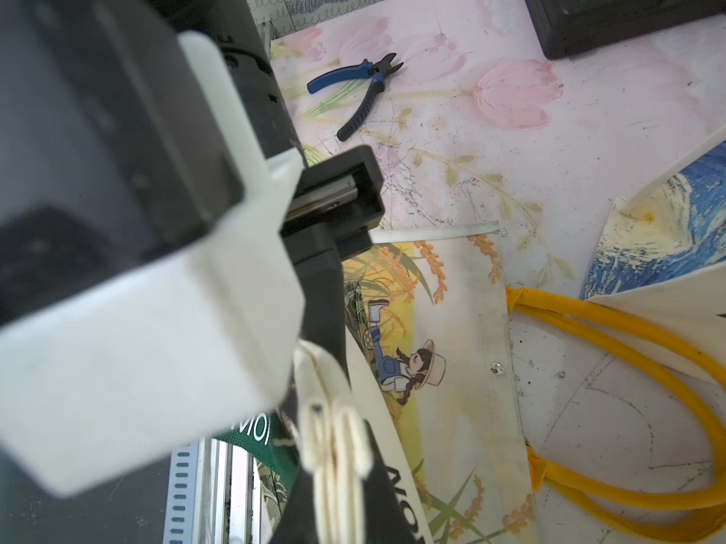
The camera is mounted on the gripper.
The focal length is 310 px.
Prompt: Not the pixel distance, the real one: how far is point (x=381, y=300) from point (x=588, y=485)?
(a) 24.0 cm (b) 11.7 cm (c) 49.0 cm
Response: a

Prompt: Not the pixel distance, the real one: how far is point (x=431, y=525) from point (x=433, y=289)?
(a) 32.1 cm (b) 22.0 cm (c) 46.9 cm (d) 15.1 cm
Response: b

Prompt: Not the pixel distance, the real one: how far is point (x=396, y=123) from point (x=542, y=177)?
(a) 9.3 cm (b) 20.3 cm
Response: b

Prompt: What's the z-distance of point (x=588, y=485) from the camera?
(a) 15.4 cm (b) 28.6 cm (c) 8.3 cm
Response: b

